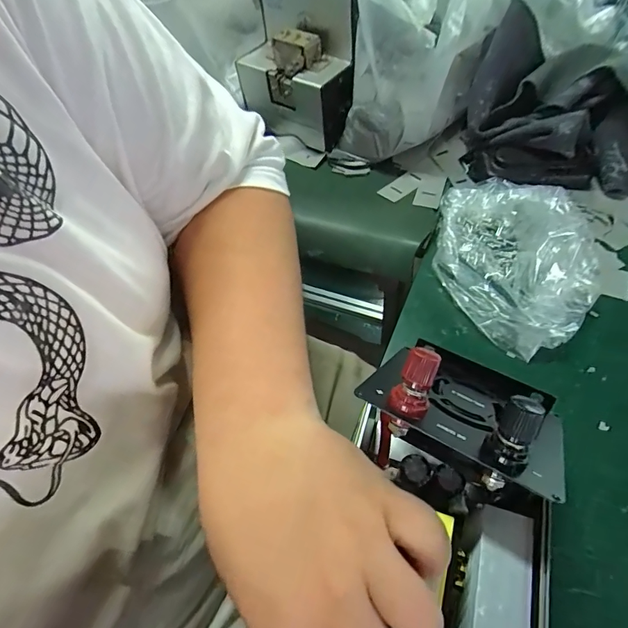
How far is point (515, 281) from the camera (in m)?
0.324
